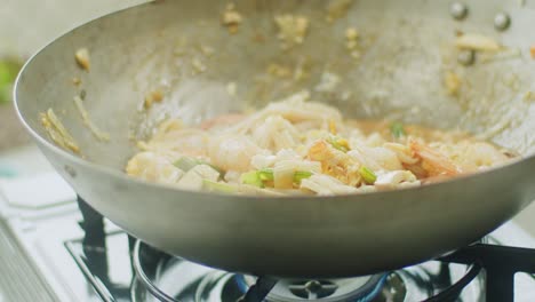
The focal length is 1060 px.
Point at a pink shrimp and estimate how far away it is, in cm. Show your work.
Position in the image: (433, 160)
Endpoints: (408, 143), (457, 174)
Span in pixels = sqrt((457 - 408)**2 + (174 - 143)**2) = 58 px
Real span ~ 3.6 cm
Depth = focal length * real span / span in pixels = 1060 * 3.6 / 58 = 65.8 cm
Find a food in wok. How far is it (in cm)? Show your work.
Position in the image: (304, 153)
Endpoints: (136, 153), (510, 153)
Span in pixels = 510 - 136 = 374 px
Real span ~ 24.5 cm
Depth = focal length * real span / span in pixels = 1060 * 24.5 / 374 = 69.4 cm
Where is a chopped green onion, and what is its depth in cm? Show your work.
Position in the image: (269, 176)
Endpoints: (240, 179), (312, 174)
Span in pixels = sqrt((312 - 240)**2 + (179 - 174)**2) = 72 px
Real span ~ 4.3 cm
Depth = focal length * real span / span in pixels = 1060 * 4.3 / 72 = 63.3 cm
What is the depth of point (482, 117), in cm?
78.0
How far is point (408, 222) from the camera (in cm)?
51.5
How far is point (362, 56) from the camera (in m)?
0.83
